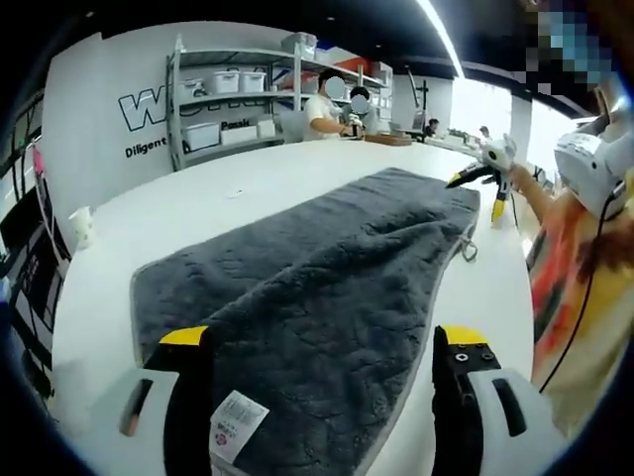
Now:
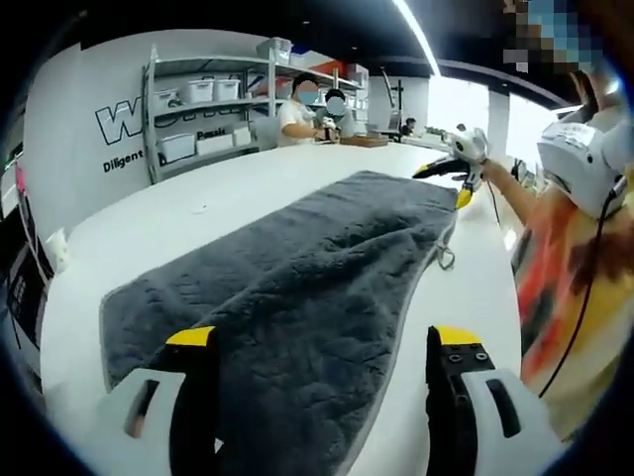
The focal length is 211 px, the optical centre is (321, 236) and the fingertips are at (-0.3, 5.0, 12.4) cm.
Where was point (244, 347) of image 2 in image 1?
[293, 317]
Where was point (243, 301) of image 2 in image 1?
[295, 273]
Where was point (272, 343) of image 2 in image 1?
[320, 314]
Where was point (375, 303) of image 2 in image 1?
[410, 281]
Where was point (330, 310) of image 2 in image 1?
[371, 286]
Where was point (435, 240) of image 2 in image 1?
[460, 234]
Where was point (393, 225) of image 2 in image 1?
[422, 218]
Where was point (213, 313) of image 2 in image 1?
[265, 284]
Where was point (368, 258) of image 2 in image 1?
[403, 244]
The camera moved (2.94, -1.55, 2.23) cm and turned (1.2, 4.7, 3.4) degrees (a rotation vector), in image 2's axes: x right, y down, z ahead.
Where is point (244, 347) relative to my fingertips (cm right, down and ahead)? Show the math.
In image 1: (293, 317)
Lens distortion: too large to triangulate
Depth: about 14.9 cm
Right of the camera: about -6.4 cm
Down from the camera: about 9.2 cm
Offset = (right, down, depth) - fingertips = (-6.4, 9.2, 14.9) - (-0.3, 5.0, 12.4) = (-6.1, 4.2, 2.5) cm
Between the fingers? no
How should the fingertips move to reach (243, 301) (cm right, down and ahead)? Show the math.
In image 1: (295, 273)
Lens distortion: too large to triangulate
Depth: about 16.6 cm
Right of the camera: about -6.7 cm
Down from the camera: about 5.6 cm
Offset = (right, down, depth) - fingertips = (-6.7, 5.6, 16.6) - (-0.3, 5.0, 12.4) = (-6.4, 0.6, 4.2) cm
Between the fingers? no
